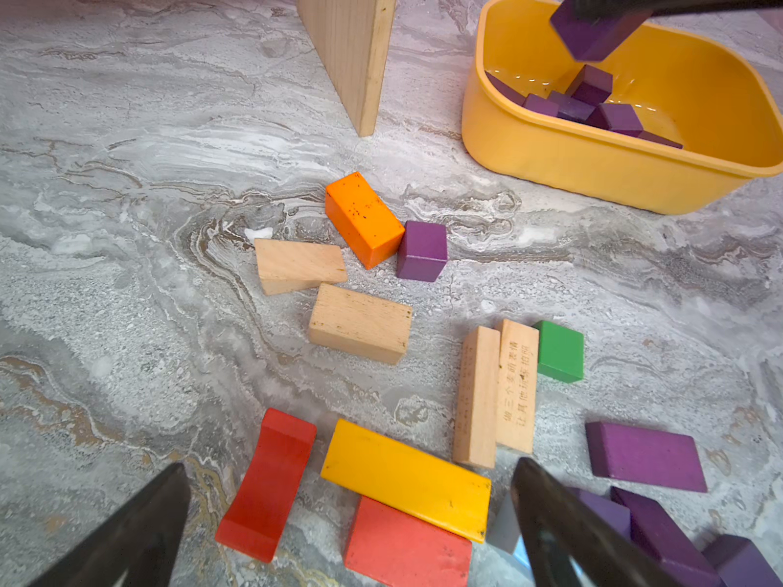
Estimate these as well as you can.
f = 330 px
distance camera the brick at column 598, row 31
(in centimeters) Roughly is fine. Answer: 17 centimeters
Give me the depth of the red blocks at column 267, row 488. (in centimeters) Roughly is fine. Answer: 17 centimeters
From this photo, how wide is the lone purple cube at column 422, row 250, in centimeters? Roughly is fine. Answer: 3 centimeters
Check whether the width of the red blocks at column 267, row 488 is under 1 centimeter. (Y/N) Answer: N
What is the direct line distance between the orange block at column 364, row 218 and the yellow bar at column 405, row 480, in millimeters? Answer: 153 millimeters
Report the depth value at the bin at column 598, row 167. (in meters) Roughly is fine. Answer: 0.26 meters
